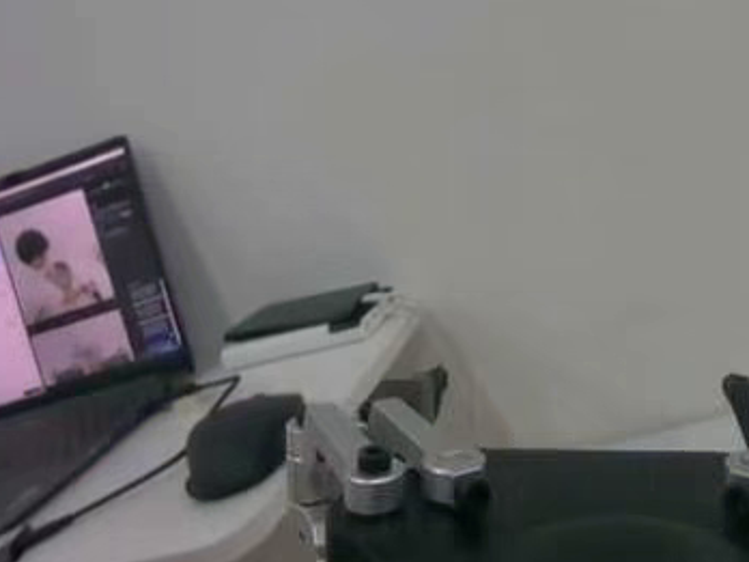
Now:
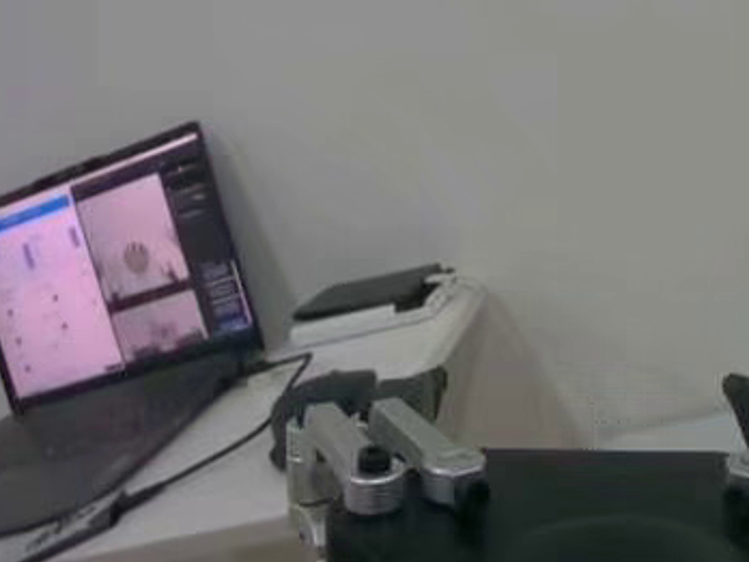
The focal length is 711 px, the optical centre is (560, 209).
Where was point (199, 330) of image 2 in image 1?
[124, 352]
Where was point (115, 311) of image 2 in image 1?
[35, 332]
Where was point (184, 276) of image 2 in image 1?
[108, 296]
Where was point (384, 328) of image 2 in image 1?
[317, 349]
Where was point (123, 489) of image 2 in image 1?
[28, 524]
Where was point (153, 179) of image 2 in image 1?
[77, 195]
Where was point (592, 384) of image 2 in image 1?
[532, 403]
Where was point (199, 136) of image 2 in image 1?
[126, 151]
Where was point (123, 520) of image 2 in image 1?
[26, 556]
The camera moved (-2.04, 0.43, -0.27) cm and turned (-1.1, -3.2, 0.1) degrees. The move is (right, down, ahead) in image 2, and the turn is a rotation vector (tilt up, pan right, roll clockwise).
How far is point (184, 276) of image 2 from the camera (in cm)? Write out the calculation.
In image 1: (108, 296)
Lens distortion: small
With the camera's turn undone = (108, 296) rotated by (1.1, 3.2, -0.1) degrees = (163, 280)
Parallax in x = 163 − 184 = -21 px
Pixels from centre = 163 − 560 = -397 px
Depth = (focal length × move right − pixels from centre × move ahead) ÷ parallax = (711 × (-2.04) − (-397) × (-0.27)) ÷ (-21) = (-1450.44 − 107.19) ÷ (-21) = -1557.63 ÷ (-21) = 74.2 cm
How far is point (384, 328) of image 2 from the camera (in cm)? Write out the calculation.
In image 1: (317, 349)
Lens distortion: small
With the camera's turn undone = (317, 349) rotated by (1.1, 3.2, -0.1) degrees = (362, 333)
Parallax in x = 362 − 384 = -22 px
Pixels from centre = 362 − 560 = -198 px
Depth = (focal length × move right − pixels from centre × move ahead) ÷ parallax = (711 × (-2.04) − (-198) × (-0.27)) ÷ (-22) = (-1450.44 − 53.46) ÷ (-22) = -1503.9 ÷ (-22) = 68.4 cm
